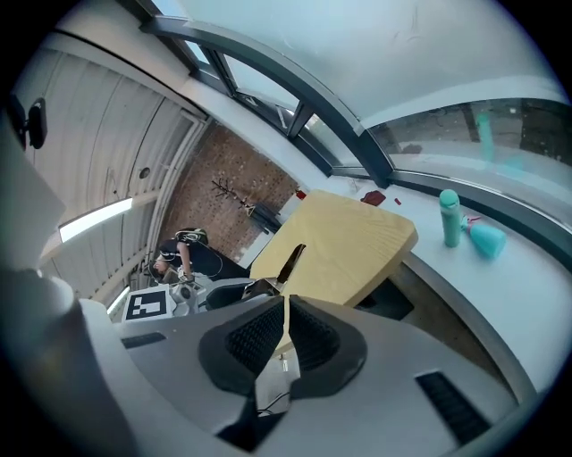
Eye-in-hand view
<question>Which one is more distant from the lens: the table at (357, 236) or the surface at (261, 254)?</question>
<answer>The surface at (261, 254).</answer>
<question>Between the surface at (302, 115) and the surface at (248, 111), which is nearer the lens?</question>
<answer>The surface at (302, 115).</answer>
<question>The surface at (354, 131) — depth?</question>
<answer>57.6 centimeters.</answer>
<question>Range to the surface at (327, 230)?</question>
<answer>39.1 centimeters.</answer>
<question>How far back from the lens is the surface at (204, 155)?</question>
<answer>229.5 centimeters.</answer>
